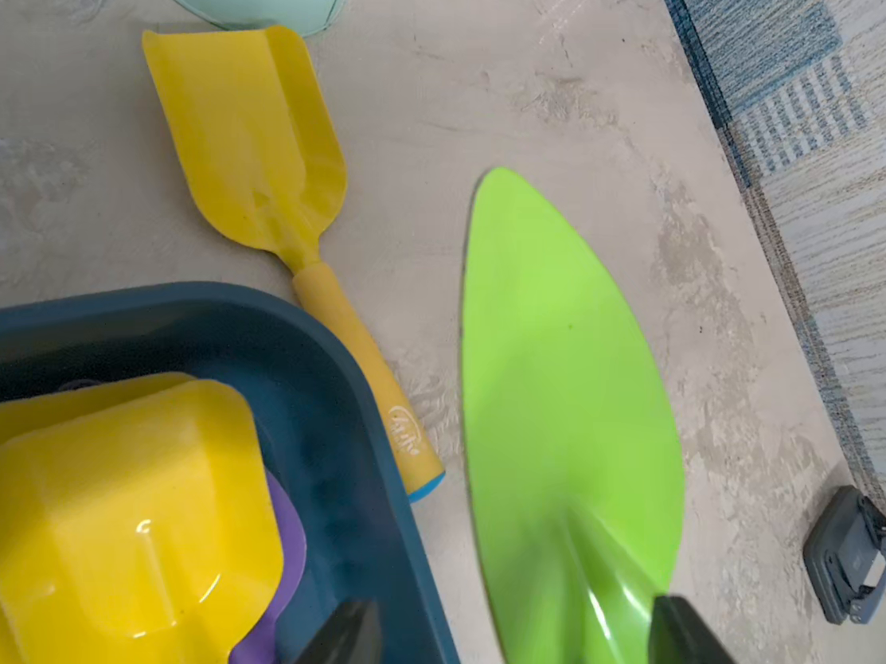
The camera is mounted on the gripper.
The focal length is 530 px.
Still short of the yellow shovel seen at <263, 163> after the jaws advance 0.32 m straight ahead? (Y/N) N
lateral offset of the yellow shovel seen at <263, 163> from the gripper fingers in metres? Tell me briefly. 0.110 m left to line up with the yellow shovel seen at <263, 163>.
What is the up/down distance the TCP must travel in the tool frame to align with the yellow shovel seen at <263, 163> in metres? Tell me briefly. Estimate: 0.040 m up.
